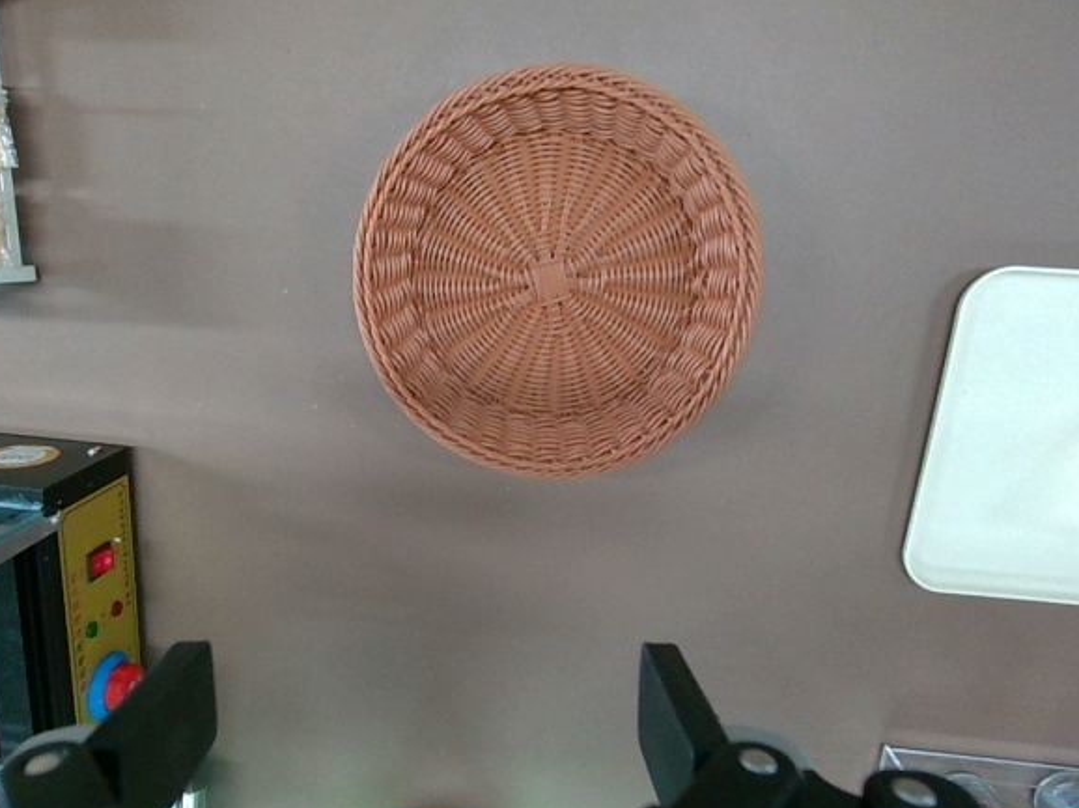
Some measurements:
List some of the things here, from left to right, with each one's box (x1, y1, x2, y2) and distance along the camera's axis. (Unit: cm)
round wicker basket: [355, 65, 762, 478]; 55.7 cm
white rectangular tray: [904, 267, 1079, 605]; 58.5 cm

